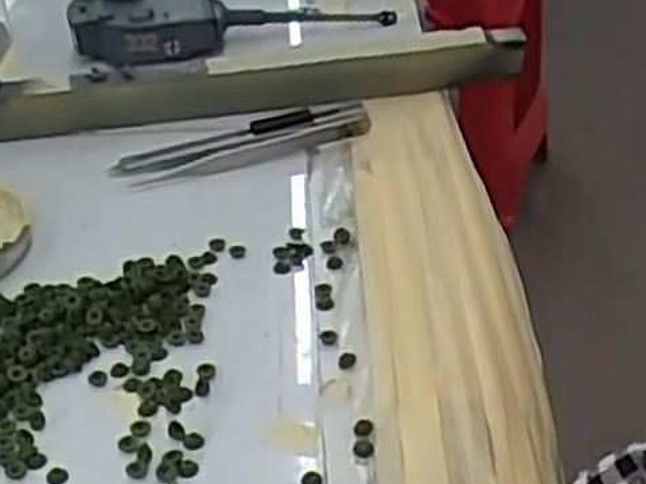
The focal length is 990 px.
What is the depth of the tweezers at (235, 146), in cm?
49.0
